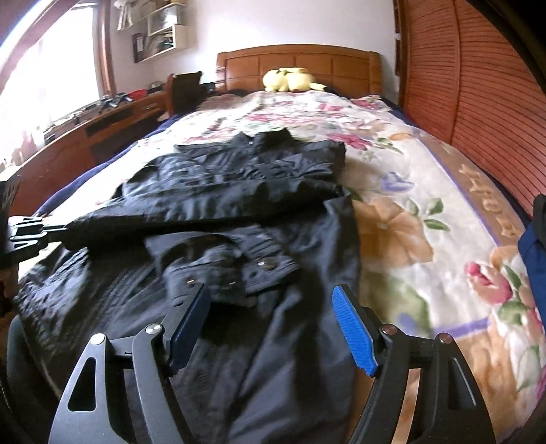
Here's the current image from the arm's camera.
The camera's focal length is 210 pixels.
Measured from the camera, the yellow plush toy at pixel (290, 79) is 125.6 cm away.
Measured from the camera, the point at (272, 132) is 49.3 cm away.
Measured from the camera, the point at (359, 258) is 21.8 cm away.
Measured from the camera, the point at (332, 213) is 27.2 cm away.
